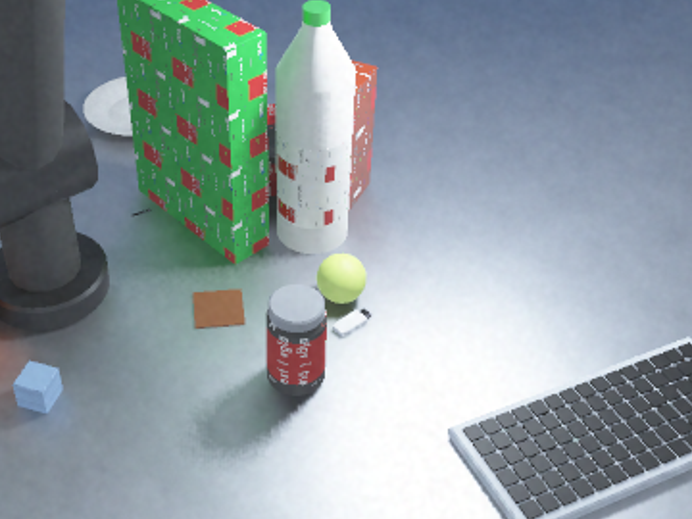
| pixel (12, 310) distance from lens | 1.080 metres |
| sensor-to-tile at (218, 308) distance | 1.137 metres |
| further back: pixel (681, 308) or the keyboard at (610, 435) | pixel (681, 308) |
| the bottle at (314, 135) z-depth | 1.098 metres |
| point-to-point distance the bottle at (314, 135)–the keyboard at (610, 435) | 0.431 metres |
